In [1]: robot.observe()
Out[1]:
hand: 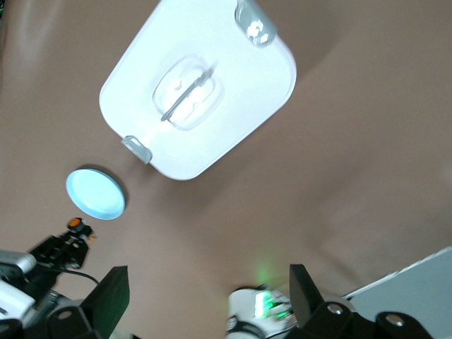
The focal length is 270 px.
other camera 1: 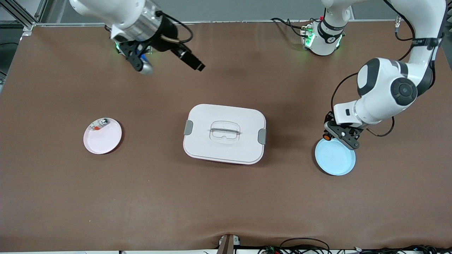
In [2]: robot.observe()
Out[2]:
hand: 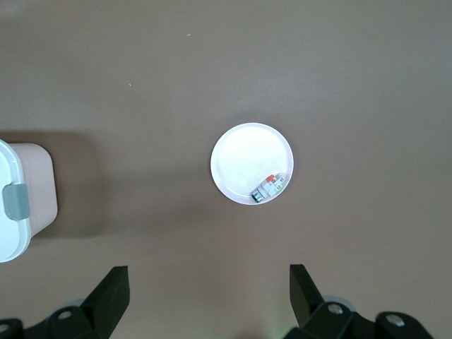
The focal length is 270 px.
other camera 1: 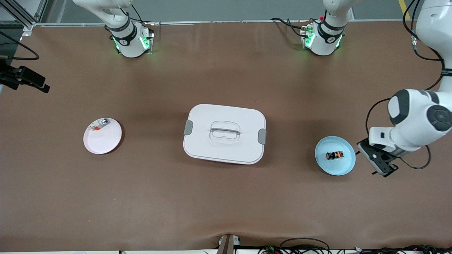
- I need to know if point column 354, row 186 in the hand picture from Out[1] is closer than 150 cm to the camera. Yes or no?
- Yes.
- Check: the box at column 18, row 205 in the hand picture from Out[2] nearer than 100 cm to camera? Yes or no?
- Yes.
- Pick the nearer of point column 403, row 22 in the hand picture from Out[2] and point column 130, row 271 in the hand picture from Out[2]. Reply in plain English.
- When point column 403, row 22 in the hand picture from Out[2] and point column 130, row 271 in the hand picture from Out[2] are compared by distance to the camera, the closer is point column 403, row 22 in the hand picture from Out[2].
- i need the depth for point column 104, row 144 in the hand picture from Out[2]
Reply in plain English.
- Point column 104, row 144 in the hand picture from Out[2] sits 62.0 cm from the camera.
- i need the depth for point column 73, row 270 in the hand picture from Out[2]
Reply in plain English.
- The camera sees point column 73, row 270 in the hand picture from Out[2] at a depth of 67.2 cm.
